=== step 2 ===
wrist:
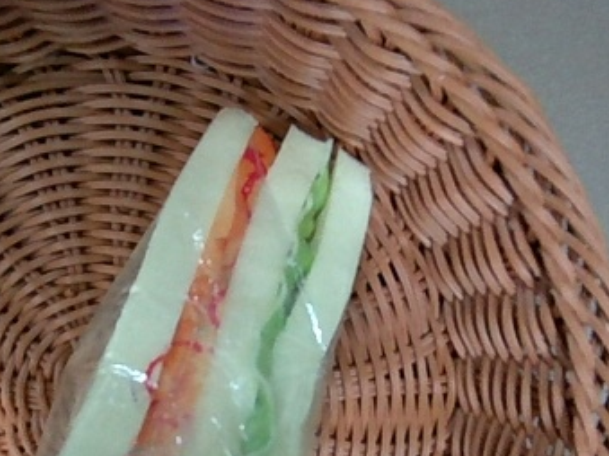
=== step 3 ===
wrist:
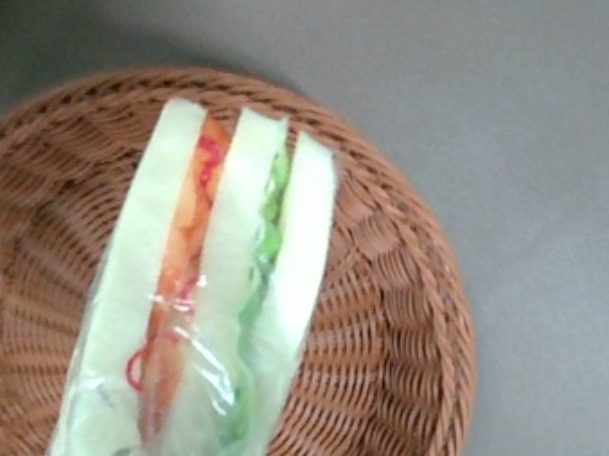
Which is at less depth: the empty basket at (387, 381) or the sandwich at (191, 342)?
sandwich
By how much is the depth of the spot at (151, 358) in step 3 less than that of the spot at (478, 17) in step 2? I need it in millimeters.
98
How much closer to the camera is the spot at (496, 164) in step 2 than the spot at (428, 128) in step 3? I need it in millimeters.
196
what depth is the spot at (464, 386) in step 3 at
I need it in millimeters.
330
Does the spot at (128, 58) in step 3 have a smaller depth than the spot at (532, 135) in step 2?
no
